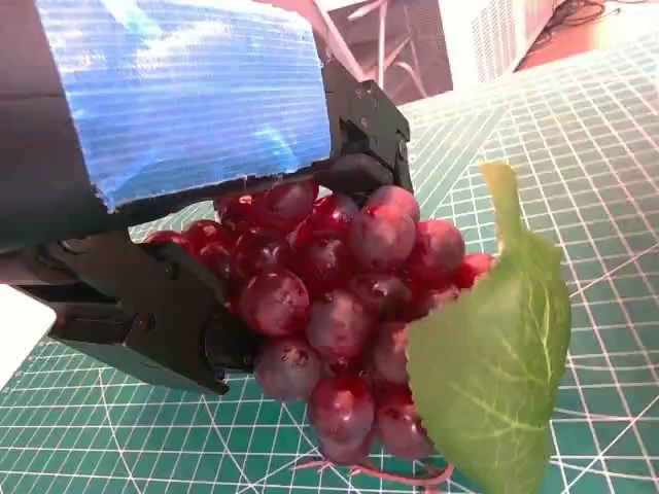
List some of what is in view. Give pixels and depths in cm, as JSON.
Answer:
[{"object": "grapes", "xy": [340, 310], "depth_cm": 10.9}]

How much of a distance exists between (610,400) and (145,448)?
16.4cm

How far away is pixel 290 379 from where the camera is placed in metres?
0.108

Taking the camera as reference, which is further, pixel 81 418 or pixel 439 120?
pixel 439 120

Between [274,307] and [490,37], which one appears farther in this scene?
[490,37]

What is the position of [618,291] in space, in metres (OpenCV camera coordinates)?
(0.100, 0.014, 0.137)

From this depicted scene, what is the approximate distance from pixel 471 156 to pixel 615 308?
125mm

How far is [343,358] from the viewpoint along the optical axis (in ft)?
0.364

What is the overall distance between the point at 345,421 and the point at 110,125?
0.282ft

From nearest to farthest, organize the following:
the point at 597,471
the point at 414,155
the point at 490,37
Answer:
the point at 597,471, the point at 414,155, the point at 490,37

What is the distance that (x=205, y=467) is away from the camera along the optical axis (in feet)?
0.473

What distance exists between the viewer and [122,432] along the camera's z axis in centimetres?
17.1

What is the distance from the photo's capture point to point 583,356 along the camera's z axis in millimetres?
125

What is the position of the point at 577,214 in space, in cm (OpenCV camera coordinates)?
(10.6, -1.5, 17.0)

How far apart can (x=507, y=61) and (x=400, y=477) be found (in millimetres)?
2660

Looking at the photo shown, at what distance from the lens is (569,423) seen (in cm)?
11.3

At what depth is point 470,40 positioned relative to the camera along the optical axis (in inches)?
73.22

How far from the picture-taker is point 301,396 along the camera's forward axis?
0.111 metres
